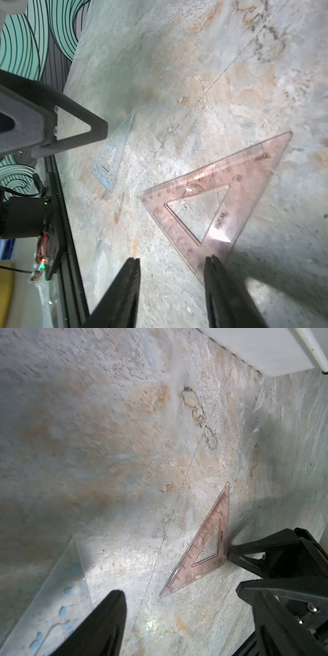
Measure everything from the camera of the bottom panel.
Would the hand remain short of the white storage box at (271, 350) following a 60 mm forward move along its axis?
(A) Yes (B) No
(A) Yes
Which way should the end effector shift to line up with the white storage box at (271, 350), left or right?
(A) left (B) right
(B) right
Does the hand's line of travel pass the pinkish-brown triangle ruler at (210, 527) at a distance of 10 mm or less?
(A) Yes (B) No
(B) No
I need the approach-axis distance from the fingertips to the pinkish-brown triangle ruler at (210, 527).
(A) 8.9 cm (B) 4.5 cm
(A) 8.9 cm
